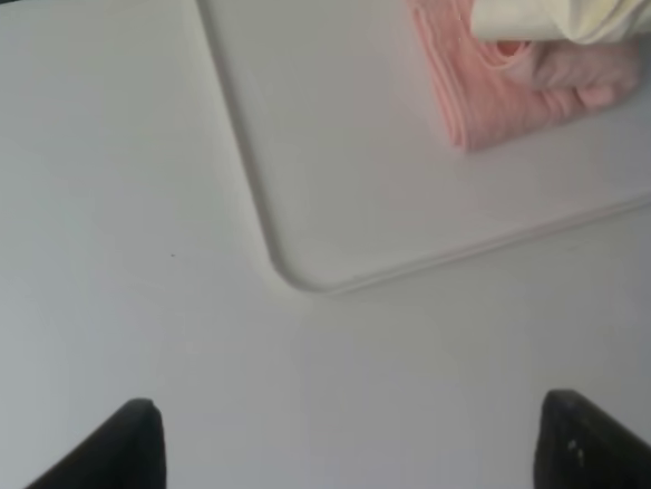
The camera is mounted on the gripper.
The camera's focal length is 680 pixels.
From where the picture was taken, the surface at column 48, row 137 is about 0.420 m away.
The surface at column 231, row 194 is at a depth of 0.434 m.
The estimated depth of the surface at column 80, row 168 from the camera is 0.421 m.
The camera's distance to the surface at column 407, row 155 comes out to 0.457 m.
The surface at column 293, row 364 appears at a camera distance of 0.426 m.
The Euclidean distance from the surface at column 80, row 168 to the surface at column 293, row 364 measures 0.180 m.
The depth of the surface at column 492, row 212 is 0.462 m.
